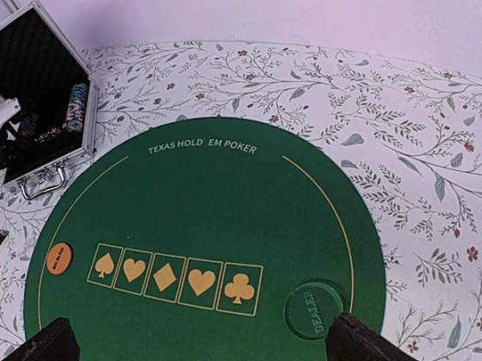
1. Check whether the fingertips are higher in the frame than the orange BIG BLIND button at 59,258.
Nope
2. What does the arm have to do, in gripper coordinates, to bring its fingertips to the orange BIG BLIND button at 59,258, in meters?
Left by 0.203 meters, down by 0.186 meters, forward by 0.256 meters
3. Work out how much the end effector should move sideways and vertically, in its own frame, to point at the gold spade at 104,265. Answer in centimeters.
Left by 12.3 centimeters, down by 17.2 centimeters
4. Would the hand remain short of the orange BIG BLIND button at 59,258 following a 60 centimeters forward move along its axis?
Nope
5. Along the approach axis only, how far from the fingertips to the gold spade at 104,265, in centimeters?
23.3 centimeters
